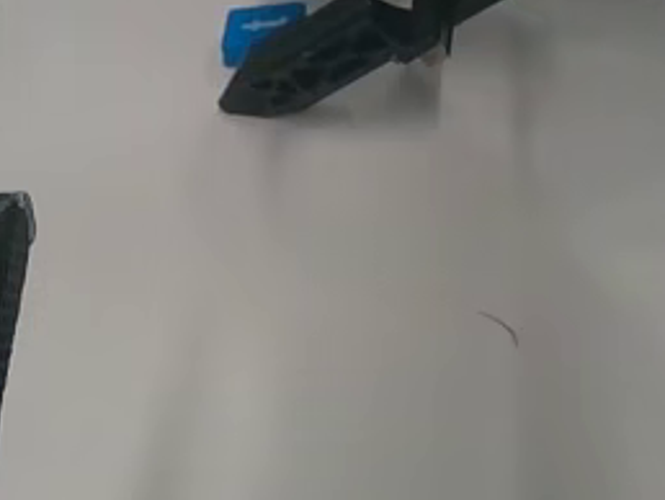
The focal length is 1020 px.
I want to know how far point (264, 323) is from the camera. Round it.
27 cm
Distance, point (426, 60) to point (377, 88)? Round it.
2 cm
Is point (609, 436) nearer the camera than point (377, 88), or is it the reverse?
point (609, 436)
